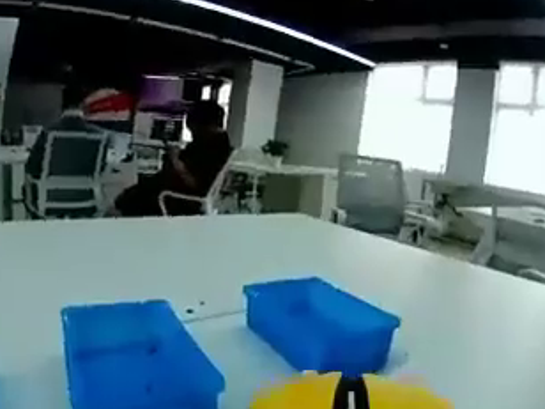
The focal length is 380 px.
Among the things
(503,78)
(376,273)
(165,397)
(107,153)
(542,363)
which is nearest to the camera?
(165,397)

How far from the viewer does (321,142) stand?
18.523 feet

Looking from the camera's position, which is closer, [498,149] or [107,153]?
[107,153]

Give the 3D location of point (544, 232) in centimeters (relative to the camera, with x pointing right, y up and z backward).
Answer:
(138.9, -15.0, -154.6)

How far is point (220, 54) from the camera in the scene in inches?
222.94

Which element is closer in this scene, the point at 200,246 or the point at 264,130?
the point at 200,246

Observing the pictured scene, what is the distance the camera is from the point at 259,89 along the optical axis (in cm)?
585.3

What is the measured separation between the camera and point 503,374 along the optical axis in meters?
0.349

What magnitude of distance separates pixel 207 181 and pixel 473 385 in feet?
6.752

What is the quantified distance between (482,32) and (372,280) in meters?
3.700

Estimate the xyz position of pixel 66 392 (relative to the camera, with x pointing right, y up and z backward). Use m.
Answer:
(-0.201, -0.170, -0.277)

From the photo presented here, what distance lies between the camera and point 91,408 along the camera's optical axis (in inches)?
8.19

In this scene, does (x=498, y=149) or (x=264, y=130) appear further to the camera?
(x=264, y=130)

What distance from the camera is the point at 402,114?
4778 millimetres

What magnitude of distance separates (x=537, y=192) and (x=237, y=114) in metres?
4.496

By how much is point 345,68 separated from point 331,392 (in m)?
5.740

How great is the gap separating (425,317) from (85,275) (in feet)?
1.804

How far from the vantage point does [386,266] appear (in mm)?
775

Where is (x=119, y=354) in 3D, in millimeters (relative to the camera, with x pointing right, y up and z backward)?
(-169, -156, -351)

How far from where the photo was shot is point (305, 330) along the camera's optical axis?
36.0cm

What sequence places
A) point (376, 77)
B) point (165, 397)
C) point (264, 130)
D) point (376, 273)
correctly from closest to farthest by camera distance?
point (165, 397) → point (376, 273) → point (376, 77) → point (264, 130)

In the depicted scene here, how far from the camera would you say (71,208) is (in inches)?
92.23

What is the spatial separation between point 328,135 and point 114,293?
17.354 feet
